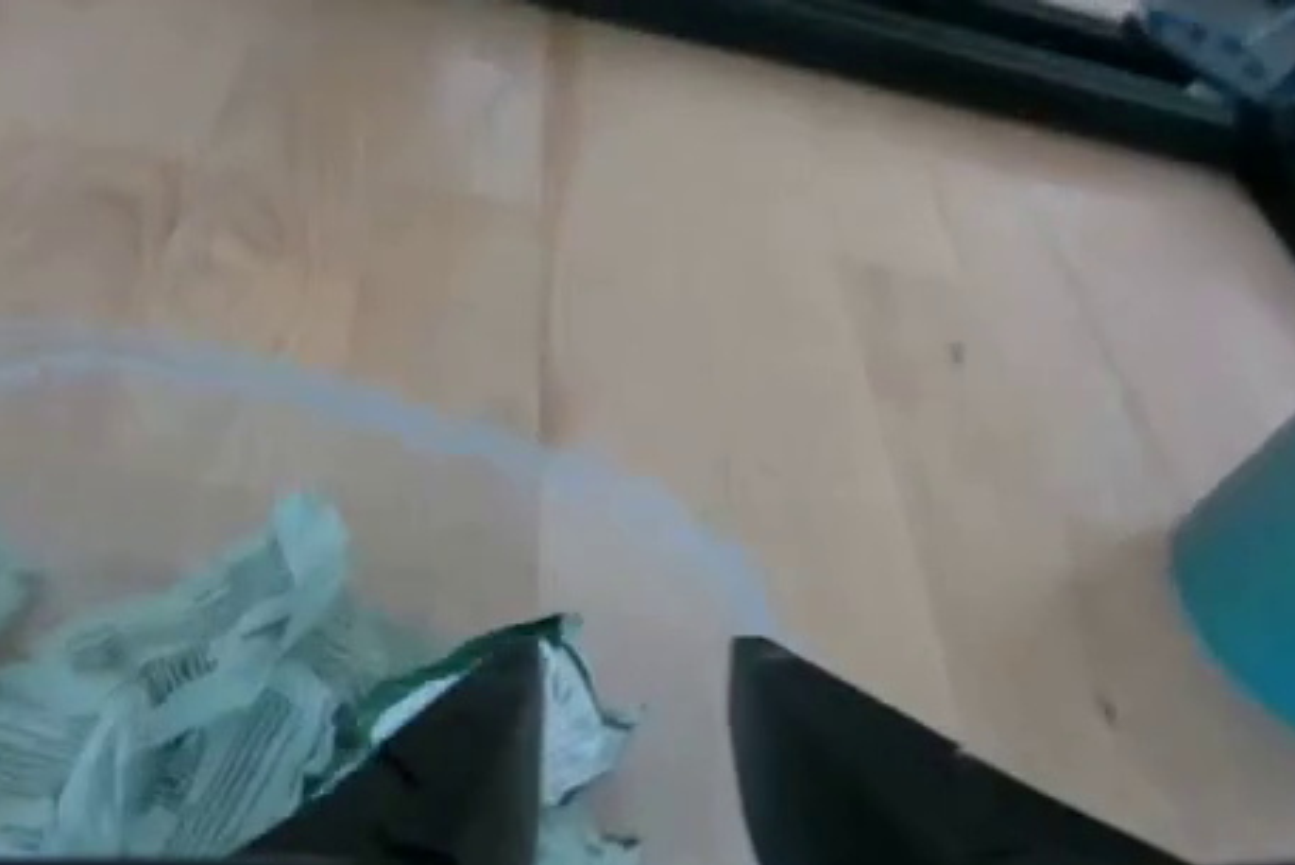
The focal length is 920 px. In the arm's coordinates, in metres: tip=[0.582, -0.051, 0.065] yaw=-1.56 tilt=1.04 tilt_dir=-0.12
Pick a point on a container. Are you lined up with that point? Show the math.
Container: at (120, 441)
Spot straight below the gripper: (521, 854)
Offset right in the picture ≈ -0.087 m
Offset up in the picture ≈ 0.077 m
Picture right, in the arm's axes = (cos(yaw), sin(yaw)) = (cos(-1.56), sin(-1.56)) = (0.011, -1.000)
Picture up, in the arm's axes = (-sin(yaw), cos(yaw)) = (1.000, 0.011)
Move = offset right · picture right + offset up · picture up = -0.087 · (0.011, -1.000) + 0.077 · (1.000, 0.011) = (0.076, 0.088) m
Target = tip + move = (0.582, -0.051) + (0.076, 0.088) = (0.658, 0.037) m
Distance to move = √(0.076² + 0.088²) = 0.116 m
Lined up (within 0.02 m)? 0.116 ≥ 0.02, so no
